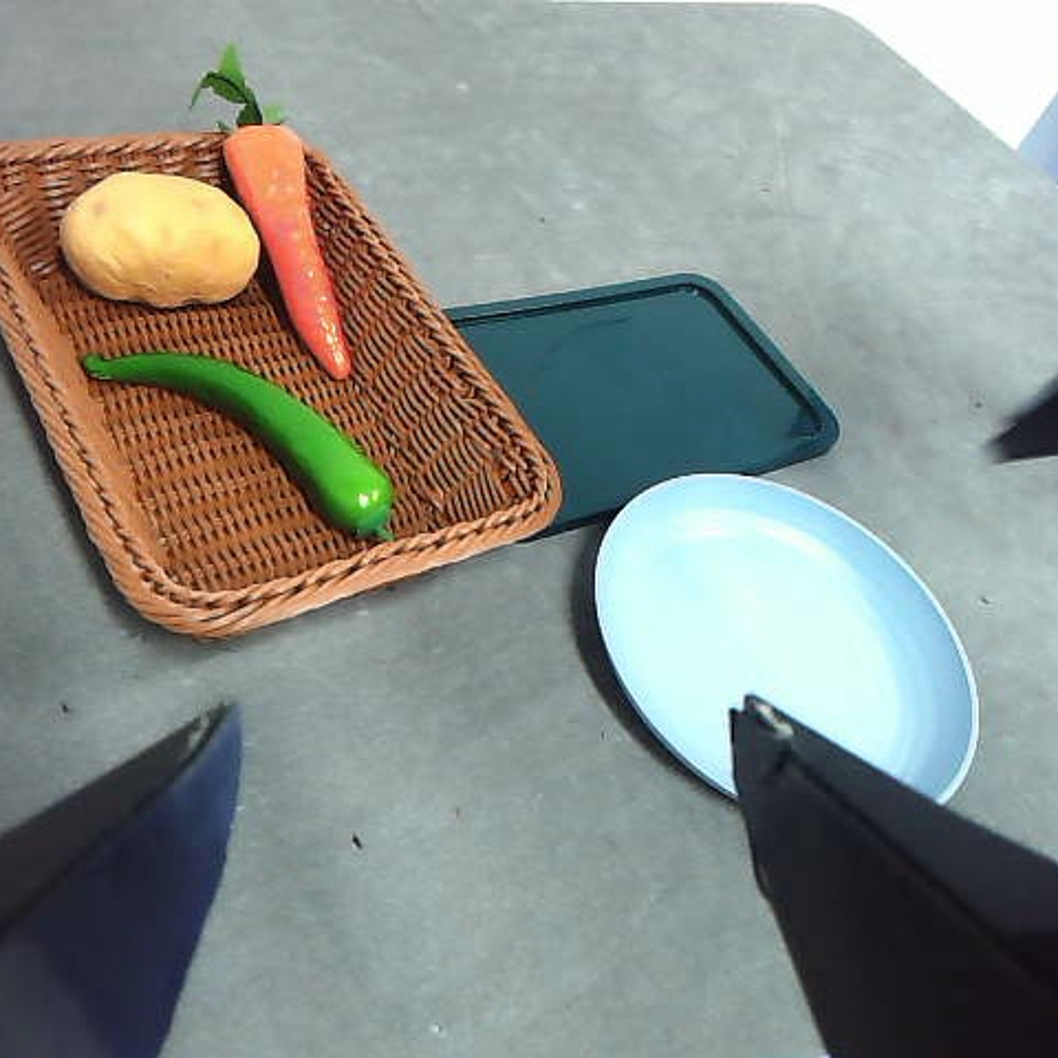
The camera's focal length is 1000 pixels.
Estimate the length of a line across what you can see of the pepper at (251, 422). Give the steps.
Actual size ≈ 14.1 cm
Edges: (139, 353), (391, 507)
Size in the image = √((391 - 139)² + (507 - 353)²) = 295 px
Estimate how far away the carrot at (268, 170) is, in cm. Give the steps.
Actual size ≈ 15.0 cm
Edges: (219, 62), (343, 335)
Size in the image = √((343 - 219)² + (335 - 62)²) = 300 px
Depth = focal length · actual size / size in the image = 1000 · 15.0 / 300 = 50.0 cm
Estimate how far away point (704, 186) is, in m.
0.76
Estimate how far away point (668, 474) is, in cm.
55.3
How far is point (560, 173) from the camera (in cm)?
71.7
